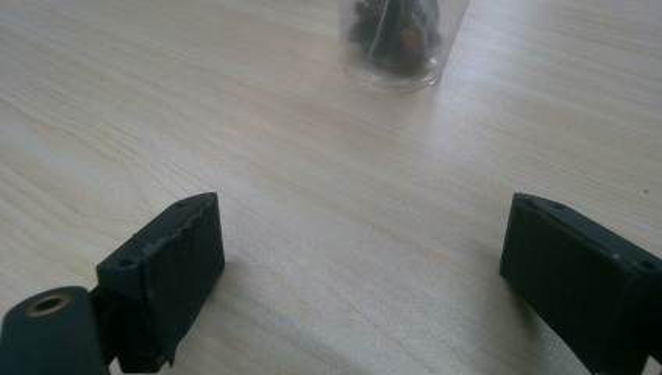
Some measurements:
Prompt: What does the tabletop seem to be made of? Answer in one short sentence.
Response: It seems to be made of pale wood or a wood-effect laminate.

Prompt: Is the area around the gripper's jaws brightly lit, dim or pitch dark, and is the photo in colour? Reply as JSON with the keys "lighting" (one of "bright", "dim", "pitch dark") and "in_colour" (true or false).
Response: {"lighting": "dim", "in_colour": true}

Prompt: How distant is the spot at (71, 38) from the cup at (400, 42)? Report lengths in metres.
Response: 0.176

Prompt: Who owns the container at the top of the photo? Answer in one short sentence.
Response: I can't tell from the photo who owns it.

